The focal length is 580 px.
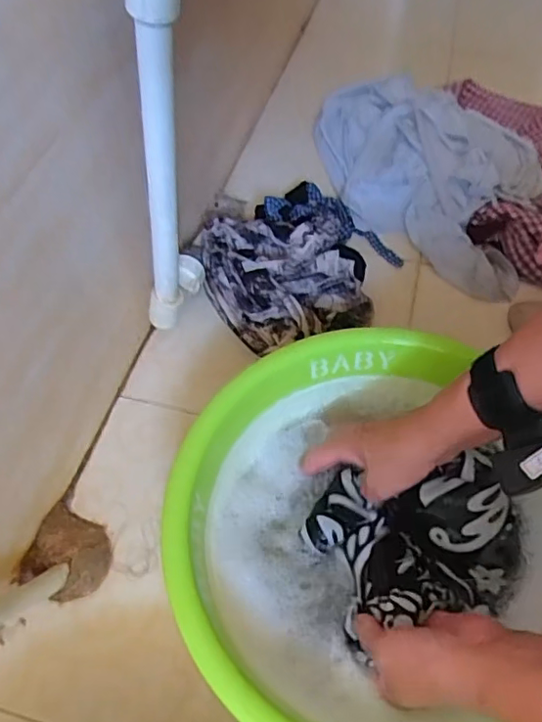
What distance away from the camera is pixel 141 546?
1.742 ft

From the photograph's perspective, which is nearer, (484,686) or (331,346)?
(484,686)

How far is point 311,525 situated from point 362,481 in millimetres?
57

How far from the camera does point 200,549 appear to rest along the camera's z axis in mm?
439

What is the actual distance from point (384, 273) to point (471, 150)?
0.811 ft

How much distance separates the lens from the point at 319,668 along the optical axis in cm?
42.2

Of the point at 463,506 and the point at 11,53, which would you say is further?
the point at 463,506

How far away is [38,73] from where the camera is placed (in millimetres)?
415

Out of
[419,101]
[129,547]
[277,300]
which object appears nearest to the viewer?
[129,547]

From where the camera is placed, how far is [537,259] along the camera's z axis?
0.70m

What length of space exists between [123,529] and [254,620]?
6.57 inches

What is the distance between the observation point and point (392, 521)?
48.7cm

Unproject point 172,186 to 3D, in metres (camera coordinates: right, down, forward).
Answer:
(-0.087, -0.154, 0.510)

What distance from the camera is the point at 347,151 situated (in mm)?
921

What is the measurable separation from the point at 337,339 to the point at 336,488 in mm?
135

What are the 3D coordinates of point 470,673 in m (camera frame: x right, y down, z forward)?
(0.120, 0.189, 0.349)

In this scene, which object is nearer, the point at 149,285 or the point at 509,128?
the point at 149,285

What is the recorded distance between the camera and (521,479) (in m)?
0.41

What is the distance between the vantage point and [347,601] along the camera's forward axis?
0.45 meters

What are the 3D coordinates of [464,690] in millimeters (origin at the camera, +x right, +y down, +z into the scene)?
(118, 201, 352)

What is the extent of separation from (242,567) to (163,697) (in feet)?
0.41

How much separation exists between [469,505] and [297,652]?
0.18 metres

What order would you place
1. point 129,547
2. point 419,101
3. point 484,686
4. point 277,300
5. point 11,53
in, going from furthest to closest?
point 419,101 > point 277,300 > point 129,547 > point 11,53 > point 484,686
